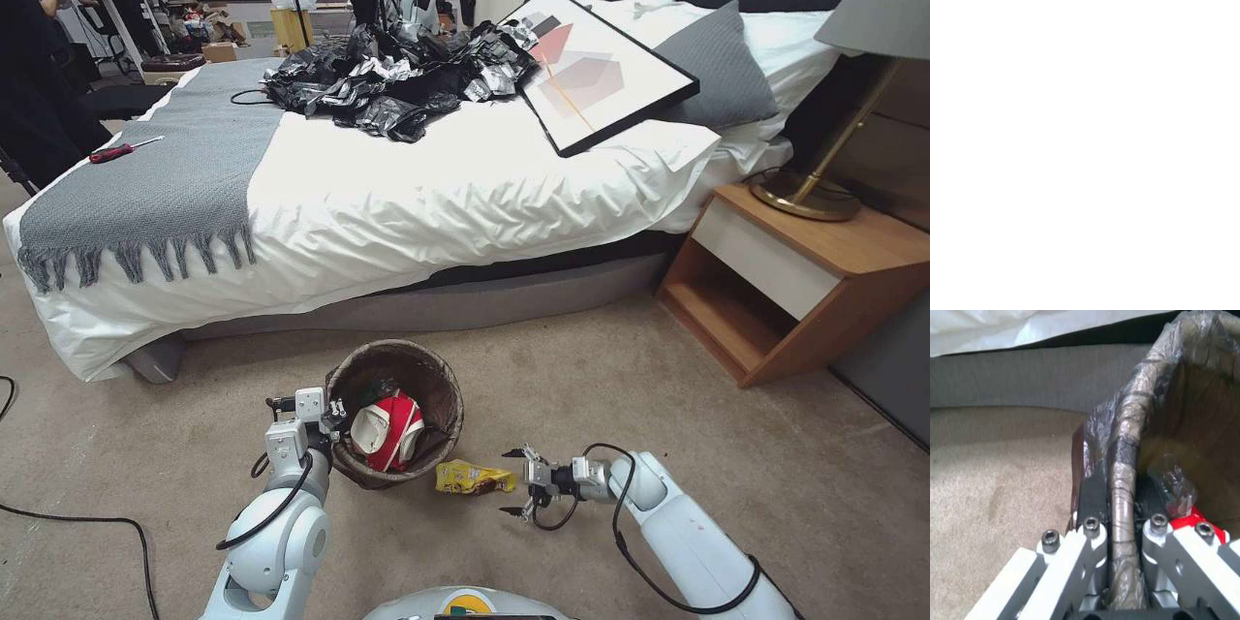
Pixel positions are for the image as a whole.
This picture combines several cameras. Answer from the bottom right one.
Report the depth value at the bin at (x=1233, y=417). I need it in cm. Answer in JSON.
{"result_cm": 17.7}
What's the distance to the point at (x=1170, y=375) from the camera position (cm)? Answer in JSON.
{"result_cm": 14.0}
what depth is the point at (x=1060, y=418) at
I need it in cm. Answer in JSON.
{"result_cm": 68.7}
The point at (x=958, y=488) or the point at (x=1139, y=388), farther from camera? Answer in JSON.
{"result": "point at (x=958, y=488)"}
How far does the camera sit from the point at (x=1041, y=350) (cm)? Answer in JSON.
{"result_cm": 58.3}
